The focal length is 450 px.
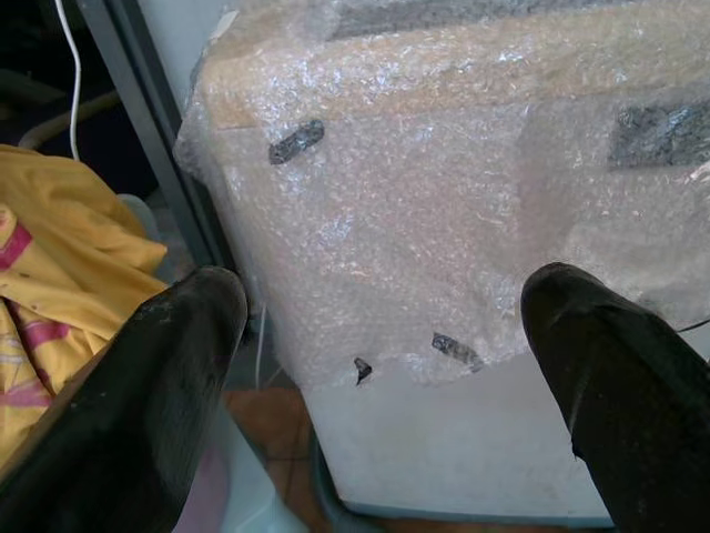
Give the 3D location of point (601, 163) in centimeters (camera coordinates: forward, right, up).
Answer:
(33.4, 18.5, 7.8)

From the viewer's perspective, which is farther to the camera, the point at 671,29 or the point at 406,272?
the point at 406,272

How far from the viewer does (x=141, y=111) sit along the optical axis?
87.3 centimetres

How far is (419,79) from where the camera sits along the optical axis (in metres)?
0.33

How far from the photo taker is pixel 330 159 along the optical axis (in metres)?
0.37

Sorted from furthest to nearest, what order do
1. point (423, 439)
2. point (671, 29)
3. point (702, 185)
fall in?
point (423, 439) → point (702, 185) → point (671, 29)

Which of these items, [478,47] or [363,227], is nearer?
[478,47]

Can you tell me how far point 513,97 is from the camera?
31.8 centimetres

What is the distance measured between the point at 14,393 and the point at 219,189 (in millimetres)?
235

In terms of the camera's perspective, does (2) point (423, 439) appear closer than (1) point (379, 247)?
No

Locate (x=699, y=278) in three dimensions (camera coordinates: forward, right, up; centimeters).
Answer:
(37.7, 29.2, -0.9)

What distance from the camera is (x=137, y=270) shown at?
0.43m

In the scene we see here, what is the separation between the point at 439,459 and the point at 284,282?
1.232 feet

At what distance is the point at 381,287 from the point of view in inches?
16.05

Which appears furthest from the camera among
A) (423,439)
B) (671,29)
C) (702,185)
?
(423,439)

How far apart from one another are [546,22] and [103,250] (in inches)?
16.69

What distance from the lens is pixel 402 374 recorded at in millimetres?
448

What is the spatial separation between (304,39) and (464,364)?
0.31 meters

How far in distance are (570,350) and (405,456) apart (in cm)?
62.2

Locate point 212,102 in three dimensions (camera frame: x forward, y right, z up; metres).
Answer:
(0.386, -0.125, 0.142)

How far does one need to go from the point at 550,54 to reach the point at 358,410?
448 millimetres

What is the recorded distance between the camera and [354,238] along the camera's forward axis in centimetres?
39.4

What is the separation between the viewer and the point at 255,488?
2.005ft
